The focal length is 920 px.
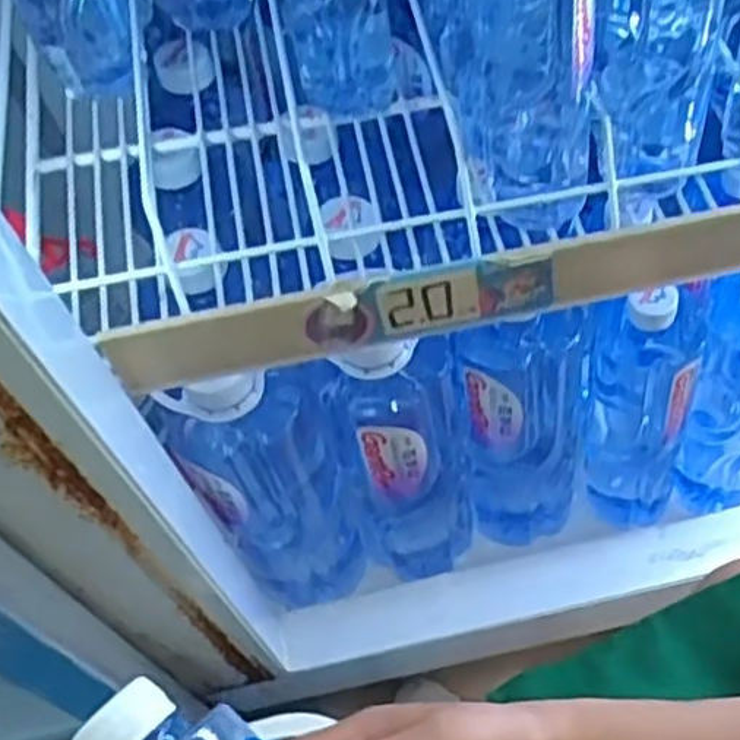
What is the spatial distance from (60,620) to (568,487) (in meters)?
0.411

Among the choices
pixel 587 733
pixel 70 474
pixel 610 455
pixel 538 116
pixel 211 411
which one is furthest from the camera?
pixel 610 455

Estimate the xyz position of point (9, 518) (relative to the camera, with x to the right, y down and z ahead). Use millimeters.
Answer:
(-169, 74, 467)

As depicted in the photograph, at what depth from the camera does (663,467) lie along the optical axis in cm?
68.6

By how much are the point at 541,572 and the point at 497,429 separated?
0.571ft

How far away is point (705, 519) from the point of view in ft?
2.338

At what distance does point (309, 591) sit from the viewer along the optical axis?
2.372 ft

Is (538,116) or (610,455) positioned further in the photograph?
(610,455)

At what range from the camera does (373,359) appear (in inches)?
21.79

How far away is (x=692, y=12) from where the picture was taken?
0.460 metres

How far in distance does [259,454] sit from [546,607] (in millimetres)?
270

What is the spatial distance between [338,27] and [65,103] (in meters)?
0.173

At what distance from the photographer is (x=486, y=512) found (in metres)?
0.753

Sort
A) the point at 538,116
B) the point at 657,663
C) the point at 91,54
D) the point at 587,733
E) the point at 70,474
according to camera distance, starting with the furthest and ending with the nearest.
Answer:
the point at 91,54, the point at 538,116, the point at 70,474, the point at 657,663, the point at 587,733

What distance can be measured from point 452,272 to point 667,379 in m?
0.228

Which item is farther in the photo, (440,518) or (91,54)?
(440,518)

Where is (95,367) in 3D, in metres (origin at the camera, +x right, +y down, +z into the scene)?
(-0.127, 0.002, 0.469)

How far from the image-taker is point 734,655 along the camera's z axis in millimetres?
390

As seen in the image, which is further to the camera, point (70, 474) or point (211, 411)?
point (211, 411)

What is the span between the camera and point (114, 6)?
0.635m

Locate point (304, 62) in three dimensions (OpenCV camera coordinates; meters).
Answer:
(-0.034, -0.180, 0.591)

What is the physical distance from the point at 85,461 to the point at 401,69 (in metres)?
0.324

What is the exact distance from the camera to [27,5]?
597 mm
